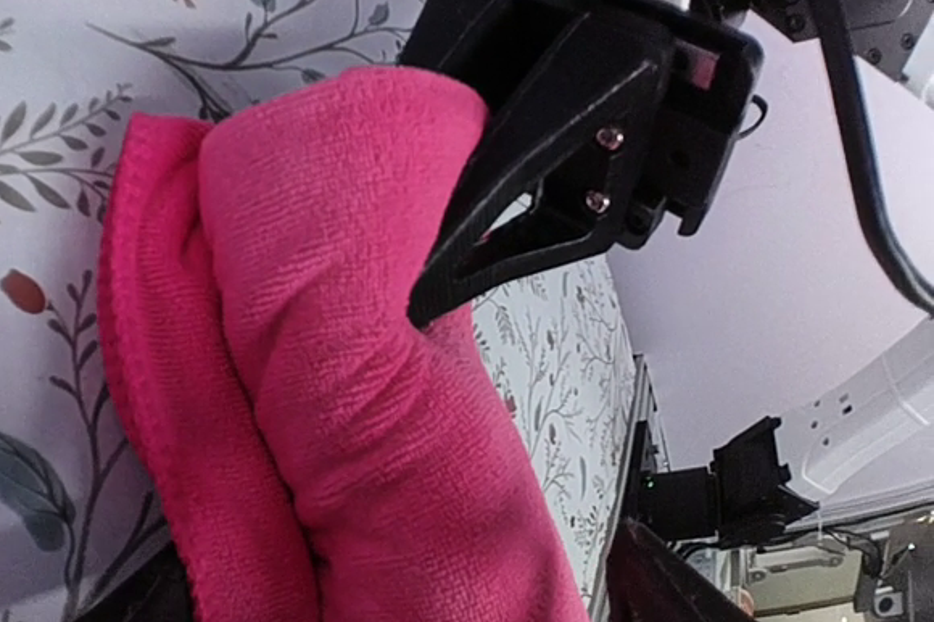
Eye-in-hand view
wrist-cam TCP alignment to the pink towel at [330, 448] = 1.4 cm to the left and 2.6 cm up
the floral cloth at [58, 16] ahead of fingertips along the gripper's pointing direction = 4.6 cm
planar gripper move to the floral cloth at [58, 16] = 7.8 cm to the left and 9.8 cm up
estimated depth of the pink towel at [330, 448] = 8.5 cm
